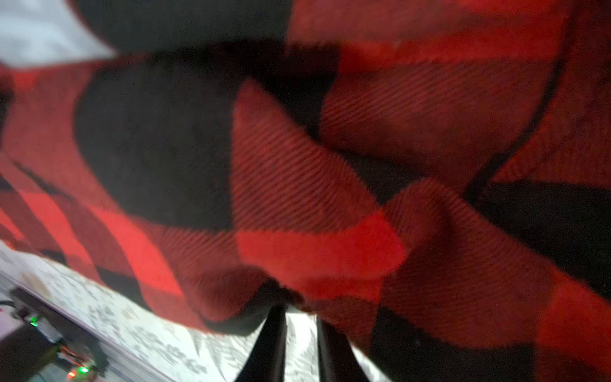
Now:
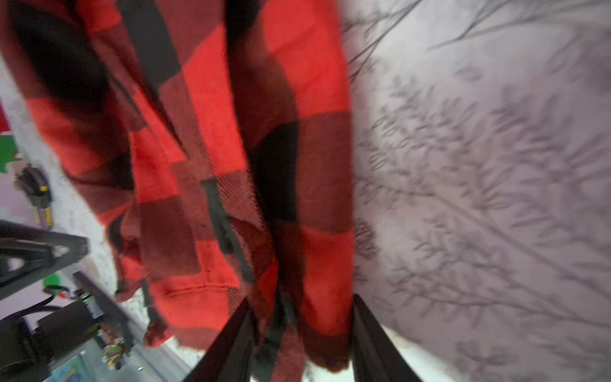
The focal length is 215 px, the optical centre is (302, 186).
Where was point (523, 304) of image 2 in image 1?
out of view
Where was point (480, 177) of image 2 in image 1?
out of view
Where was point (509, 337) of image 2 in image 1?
out of view
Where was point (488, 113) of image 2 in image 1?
out of view
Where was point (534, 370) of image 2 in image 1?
out of view
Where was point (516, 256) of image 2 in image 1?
out of view
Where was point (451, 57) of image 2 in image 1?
out of view
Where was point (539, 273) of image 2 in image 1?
out of view
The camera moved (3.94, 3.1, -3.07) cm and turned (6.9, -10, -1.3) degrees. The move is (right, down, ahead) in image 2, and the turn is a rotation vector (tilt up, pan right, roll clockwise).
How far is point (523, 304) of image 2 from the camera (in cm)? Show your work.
Match in image 1: out of view, so can't triangulate
Depth by eye ≈ 6.7 cm
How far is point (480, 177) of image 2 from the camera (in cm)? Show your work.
Match in image 1: out of view, so can't triangulate
Depth by eye ≈ 6.5 cm
